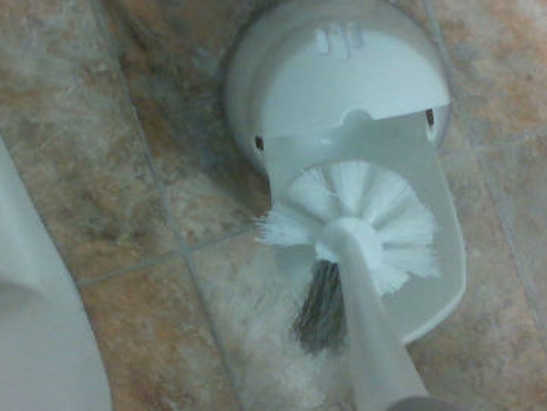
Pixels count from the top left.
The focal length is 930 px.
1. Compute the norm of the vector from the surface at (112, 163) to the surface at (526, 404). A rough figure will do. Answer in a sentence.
A straight line from the surface at (112, 163) to the surface at (526, 404) would be 31 centimetres long.
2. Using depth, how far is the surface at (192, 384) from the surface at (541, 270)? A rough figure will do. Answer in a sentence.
From the surface at (192, 384) to the surface at (541, 270) it is 23 centimetres.
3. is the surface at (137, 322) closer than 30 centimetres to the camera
no
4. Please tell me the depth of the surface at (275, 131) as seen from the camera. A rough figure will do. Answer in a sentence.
In camera coordinates, the surface at (275, 131) has a depth of 42 centimetres.
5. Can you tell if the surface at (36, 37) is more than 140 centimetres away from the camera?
no
